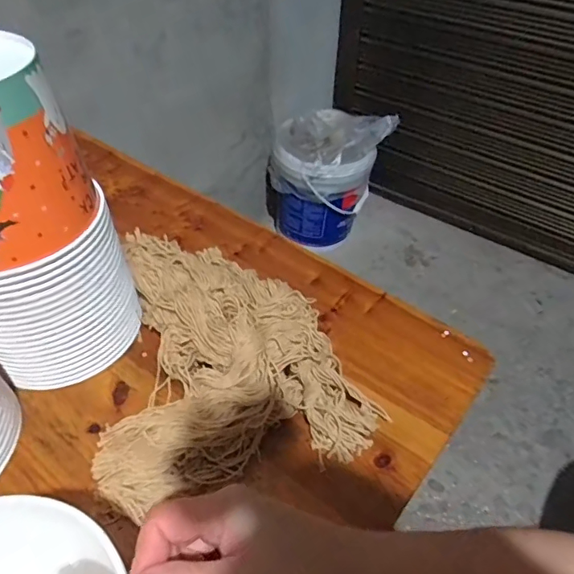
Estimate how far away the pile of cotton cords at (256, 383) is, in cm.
51.7
